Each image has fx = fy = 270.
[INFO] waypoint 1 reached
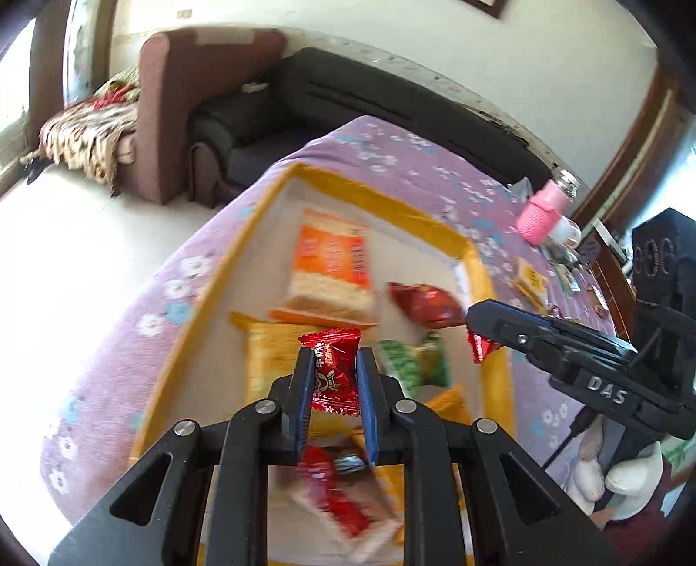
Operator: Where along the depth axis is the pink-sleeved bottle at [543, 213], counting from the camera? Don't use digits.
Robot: four hundred fourteen millimetres
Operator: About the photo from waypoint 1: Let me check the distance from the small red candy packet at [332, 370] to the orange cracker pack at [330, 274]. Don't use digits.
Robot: eighty-one millimetres
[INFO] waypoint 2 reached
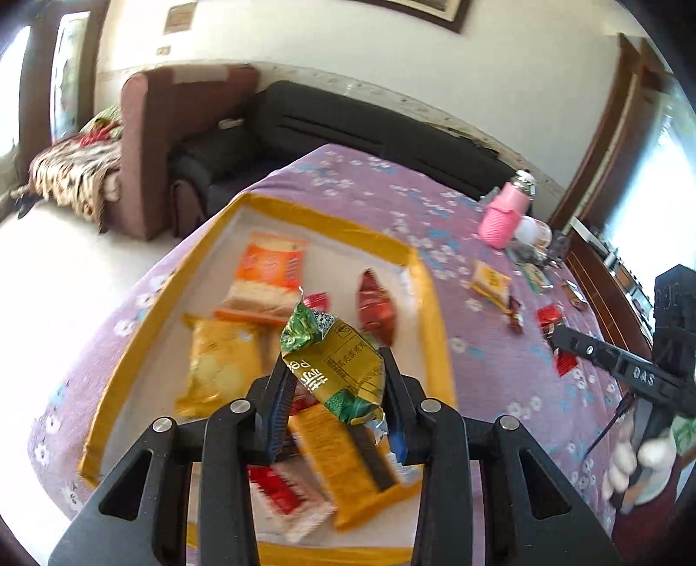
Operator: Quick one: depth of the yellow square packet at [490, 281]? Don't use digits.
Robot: three hundred seventy-one millimetres
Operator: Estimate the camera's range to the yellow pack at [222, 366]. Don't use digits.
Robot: one hundred fifty-three millimetres
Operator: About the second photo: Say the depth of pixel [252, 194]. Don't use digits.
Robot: two hundred eighty-six millimetres
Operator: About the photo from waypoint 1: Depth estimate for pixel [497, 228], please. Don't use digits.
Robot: four hundred twelve millimetres
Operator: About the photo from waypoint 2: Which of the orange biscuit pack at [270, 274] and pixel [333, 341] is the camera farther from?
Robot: the orange biscuit pack at [270, 274]
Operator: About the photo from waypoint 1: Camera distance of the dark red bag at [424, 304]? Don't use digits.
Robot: two hundred two millimetres
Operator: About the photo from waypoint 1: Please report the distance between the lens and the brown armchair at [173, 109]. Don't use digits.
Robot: eight hundred eight millimetres
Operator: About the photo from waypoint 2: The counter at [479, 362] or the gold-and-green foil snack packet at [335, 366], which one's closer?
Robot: the gold-and-green foil snack packet
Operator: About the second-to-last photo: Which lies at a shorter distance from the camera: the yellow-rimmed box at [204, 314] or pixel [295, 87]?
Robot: the yellow-rimmed box at [204, 314]
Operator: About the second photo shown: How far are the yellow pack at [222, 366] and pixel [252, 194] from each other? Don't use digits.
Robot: two hundred five millimetres
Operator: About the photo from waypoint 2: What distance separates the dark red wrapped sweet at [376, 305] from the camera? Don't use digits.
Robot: two hundred thirty-nine millimetres
